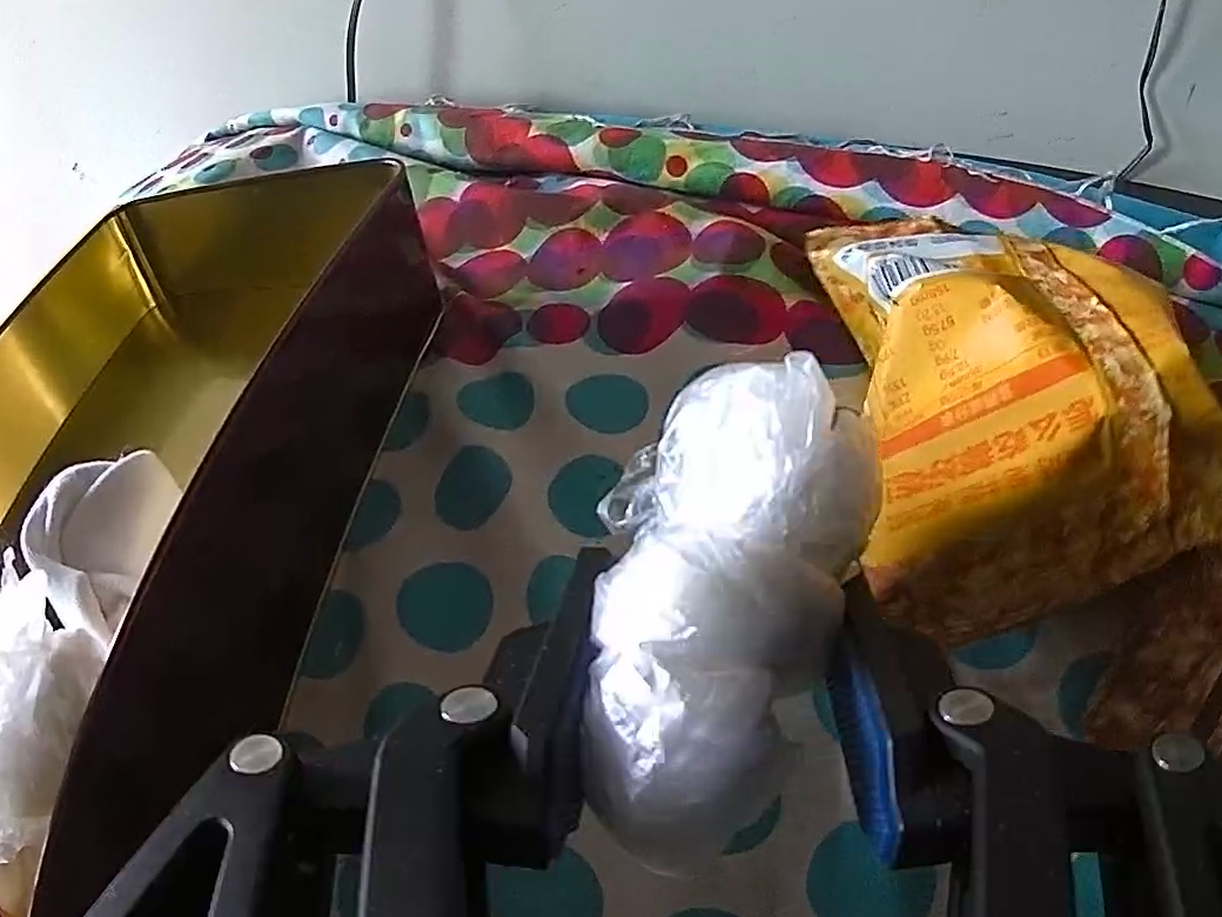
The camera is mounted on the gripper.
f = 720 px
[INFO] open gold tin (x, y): (175, 292)
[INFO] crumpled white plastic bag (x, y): (727, 564)
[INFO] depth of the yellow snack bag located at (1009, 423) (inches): 5
